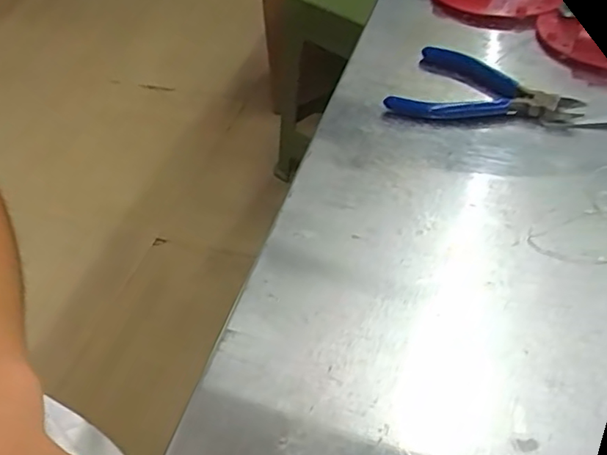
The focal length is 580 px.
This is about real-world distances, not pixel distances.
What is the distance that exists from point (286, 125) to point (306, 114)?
90 millimetres

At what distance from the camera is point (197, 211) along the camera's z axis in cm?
133.9

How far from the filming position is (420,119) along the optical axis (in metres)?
0.398

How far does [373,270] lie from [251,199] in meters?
0.879

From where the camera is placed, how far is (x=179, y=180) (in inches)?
57.57

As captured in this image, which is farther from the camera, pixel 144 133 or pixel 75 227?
pixel 144 133

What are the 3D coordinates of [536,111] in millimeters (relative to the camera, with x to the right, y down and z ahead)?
(154, -77, 387)

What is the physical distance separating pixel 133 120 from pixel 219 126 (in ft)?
0.929

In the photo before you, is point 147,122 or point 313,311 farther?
point 147,122

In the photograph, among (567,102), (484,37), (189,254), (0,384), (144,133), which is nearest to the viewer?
(0,384)

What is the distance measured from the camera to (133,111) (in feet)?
5.590

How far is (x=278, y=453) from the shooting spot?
0.615 meters

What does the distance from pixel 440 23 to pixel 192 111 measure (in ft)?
4.099

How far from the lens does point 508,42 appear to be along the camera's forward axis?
0.480 meters

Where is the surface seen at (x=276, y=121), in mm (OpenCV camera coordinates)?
(-68, -267, 1469)

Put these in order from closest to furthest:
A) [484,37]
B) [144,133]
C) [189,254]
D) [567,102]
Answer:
[567,102] < [484,37] < [189,254] < [144,133]

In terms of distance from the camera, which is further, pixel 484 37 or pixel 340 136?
pixel 484 37

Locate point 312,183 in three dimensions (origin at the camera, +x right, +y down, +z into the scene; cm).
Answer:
(0.5, -2.8, 36.2)

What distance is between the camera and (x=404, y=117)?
40.0 centimetres

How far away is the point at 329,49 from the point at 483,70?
73.0 cm

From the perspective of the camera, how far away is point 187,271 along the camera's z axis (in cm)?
126.9

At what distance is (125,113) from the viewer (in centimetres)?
170.5

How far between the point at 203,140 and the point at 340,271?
3.832ft
